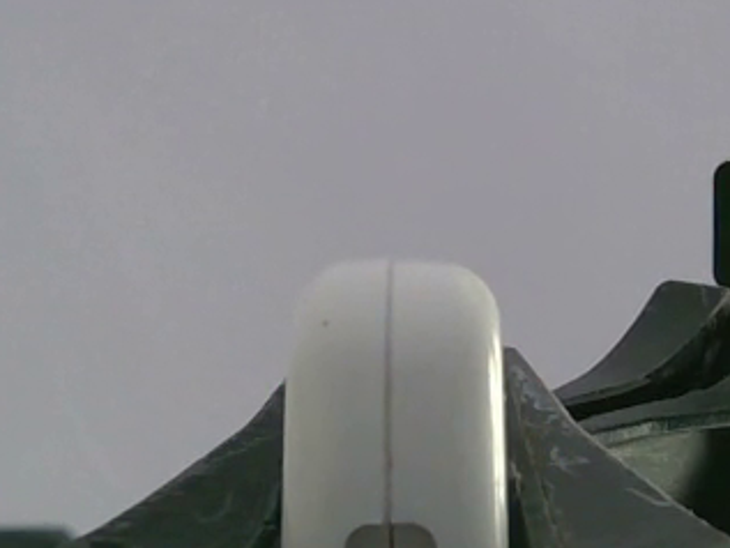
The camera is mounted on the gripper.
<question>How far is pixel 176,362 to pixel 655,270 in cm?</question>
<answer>39.0 cm</answer>
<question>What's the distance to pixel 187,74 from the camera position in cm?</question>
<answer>76.6 cm</answer>
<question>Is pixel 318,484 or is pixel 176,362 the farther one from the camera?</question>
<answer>Pixel 176,362</answer>
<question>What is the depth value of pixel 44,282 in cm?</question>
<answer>77.4 cm</answer>
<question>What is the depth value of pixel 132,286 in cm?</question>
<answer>77.8 cm</answer>
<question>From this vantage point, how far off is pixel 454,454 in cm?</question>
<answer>6.9 cm</answer>
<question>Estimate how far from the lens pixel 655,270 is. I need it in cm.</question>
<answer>79.7 cm</answer>
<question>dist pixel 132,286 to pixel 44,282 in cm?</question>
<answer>6.5 cm</answer>
